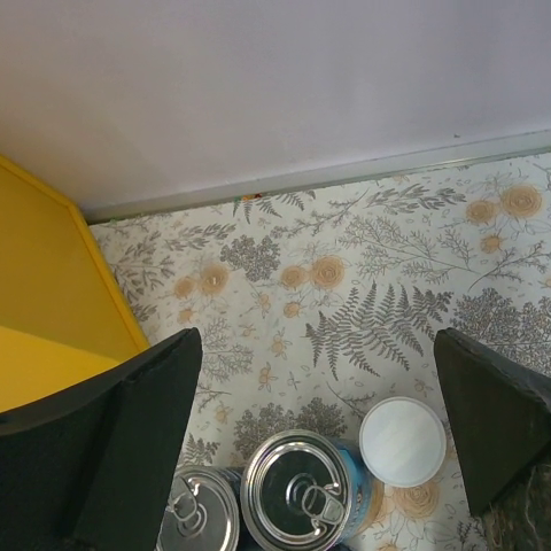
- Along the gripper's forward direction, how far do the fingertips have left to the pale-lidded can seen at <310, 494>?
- Something like 0.6 centimeters.
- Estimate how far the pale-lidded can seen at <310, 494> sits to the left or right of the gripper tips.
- About 0.7 centimeters left.
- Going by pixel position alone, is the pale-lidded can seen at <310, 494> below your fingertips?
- Yes.
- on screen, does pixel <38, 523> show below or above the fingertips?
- In the picture, pixel <38, 523> is below the fingertips.
